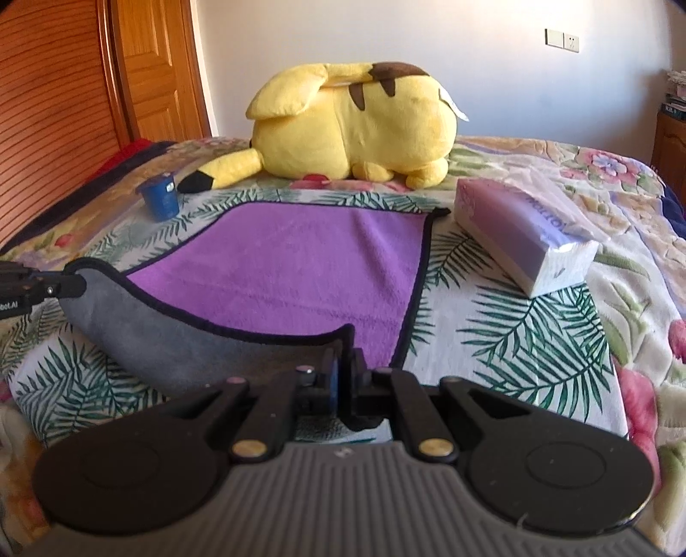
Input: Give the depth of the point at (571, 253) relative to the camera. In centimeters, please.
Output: 22.8
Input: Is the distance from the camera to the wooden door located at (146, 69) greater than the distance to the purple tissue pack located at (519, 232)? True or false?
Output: true
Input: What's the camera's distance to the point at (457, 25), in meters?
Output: 1.001
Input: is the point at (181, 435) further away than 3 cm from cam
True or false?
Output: true
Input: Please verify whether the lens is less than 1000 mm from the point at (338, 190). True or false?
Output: true
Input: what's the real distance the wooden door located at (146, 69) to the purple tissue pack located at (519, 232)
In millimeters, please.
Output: 1773
